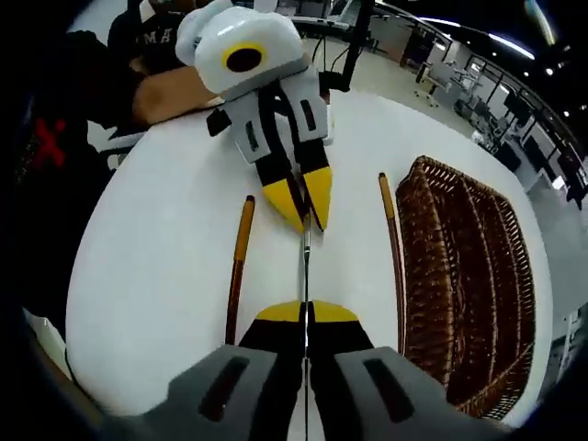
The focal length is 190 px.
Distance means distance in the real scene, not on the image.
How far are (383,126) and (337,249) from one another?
25.3 cm

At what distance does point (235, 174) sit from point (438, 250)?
20.3cm

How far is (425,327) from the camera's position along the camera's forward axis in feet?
0.358

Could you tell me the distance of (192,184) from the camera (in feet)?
0.580

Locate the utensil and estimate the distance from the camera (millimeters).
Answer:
(306, 266), 146 millimeters

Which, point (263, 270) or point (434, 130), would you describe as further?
point (434, 130)

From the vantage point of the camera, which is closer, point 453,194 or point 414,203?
point 414,203

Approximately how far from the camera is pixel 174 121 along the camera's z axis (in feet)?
0.755

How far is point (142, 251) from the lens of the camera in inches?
5.14

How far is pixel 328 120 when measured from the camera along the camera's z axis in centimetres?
13.2

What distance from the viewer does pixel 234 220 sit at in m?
0.165

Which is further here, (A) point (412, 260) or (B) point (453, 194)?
(B) point (453, 194)

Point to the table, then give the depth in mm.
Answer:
[156, 239], 140 mm

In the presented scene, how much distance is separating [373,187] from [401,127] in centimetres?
19.6

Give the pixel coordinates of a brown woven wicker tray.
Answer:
[478,276]

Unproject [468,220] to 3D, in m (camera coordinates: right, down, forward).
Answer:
(0.192, 0.007, 0.166)

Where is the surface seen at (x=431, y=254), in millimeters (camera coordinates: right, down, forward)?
(103, 32, 131)

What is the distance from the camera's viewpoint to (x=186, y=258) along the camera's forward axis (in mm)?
138

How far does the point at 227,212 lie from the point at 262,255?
5.3 centimetres

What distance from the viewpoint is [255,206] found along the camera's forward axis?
17.6 cm
